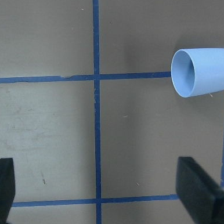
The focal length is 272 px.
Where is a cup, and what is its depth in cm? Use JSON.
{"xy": [212, 71], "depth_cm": 40.8}
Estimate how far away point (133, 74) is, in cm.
47.9
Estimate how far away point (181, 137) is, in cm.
50.1
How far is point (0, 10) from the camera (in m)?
0.45
